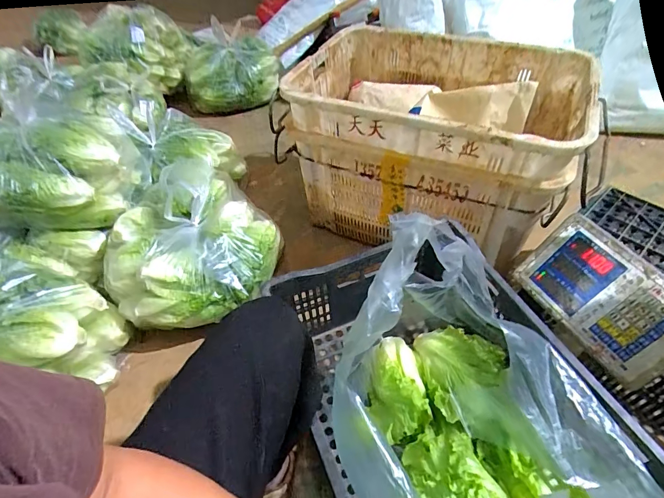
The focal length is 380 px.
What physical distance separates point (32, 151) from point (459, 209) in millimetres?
998

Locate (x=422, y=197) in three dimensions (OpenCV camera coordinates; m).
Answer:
(0.220, -0.125, 0.924)

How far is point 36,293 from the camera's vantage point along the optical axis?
0.80 meters

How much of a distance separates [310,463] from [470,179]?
68.5 cm

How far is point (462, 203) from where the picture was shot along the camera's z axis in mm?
891

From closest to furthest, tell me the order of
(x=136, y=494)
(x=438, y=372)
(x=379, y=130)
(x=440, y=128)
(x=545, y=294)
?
1. (x=136, y=494)
2. (x=545, y=294)
3. (x=438, y=372)
4. (x=440, y=128)
5. (x=379, y=130)

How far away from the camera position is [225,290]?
34.91 inches

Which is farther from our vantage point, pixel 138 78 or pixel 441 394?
pixel 138 78

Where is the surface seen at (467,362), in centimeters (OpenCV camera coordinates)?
(24.4, 20.5, 68.9)

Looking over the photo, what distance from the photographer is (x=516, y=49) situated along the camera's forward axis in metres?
0.99

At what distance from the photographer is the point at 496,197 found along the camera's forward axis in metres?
0.83

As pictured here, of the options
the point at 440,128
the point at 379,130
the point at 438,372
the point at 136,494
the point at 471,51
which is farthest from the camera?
the point at 471,51

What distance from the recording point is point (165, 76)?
163.8cm

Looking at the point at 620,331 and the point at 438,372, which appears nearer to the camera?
the point at 620,331

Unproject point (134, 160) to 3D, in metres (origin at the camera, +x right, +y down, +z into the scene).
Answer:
(-0.561, -0.252, 1.086)

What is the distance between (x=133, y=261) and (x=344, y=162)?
1.775 ft

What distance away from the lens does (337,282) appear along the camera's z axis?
73.4 cm

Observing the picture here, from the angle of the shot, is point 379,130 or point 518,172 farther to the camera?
point 379,130

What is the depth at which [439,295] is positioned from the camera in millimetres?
588

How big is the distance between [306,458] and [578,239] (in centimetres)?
64.5

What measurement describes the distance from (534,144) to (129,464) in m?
0.76

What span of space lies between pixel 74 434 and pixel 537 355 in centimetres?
52.7

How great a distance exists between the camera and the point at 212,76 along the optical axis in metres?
1.47
